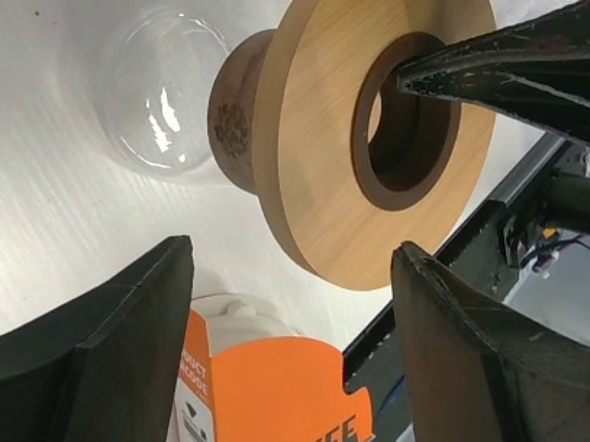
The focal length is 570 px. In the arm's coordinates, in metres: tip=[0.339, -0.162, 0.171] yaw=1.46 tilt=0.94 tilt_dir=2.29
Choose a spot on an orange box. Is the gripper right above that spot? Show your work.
Orange box: at (267, 415)
Spot straight below the gripper: (65, 170)
Gap right in the picture ~ 0.081 m
Gap up in the picture ~ -0.146 m
Picture right, in the arm's axes = (cos(yaw), sin(yaw)) = (cos(1.46), sin(1.46)) = (0.111, 0.994)
Picture up, in the arm's axes = (-sin(yaw), cos(yaw)) = (-0.994, 0.111)
Move = gap right * picture right + gap up * picture up = 0.081 * (0.111, 0.994) + (-0.146) * (-0.994, 0.111) = (0.154, 0.064) m
New position = tip + move = (0.339, -0.162) + (0.154, 0.064) = (0.493, -0.098) m
Length of the move = sqrt(0.154**2 + 0.064**2) = 0.167 m
Lined up (within 0.02 m)? 0.167 >= 0.02, so no
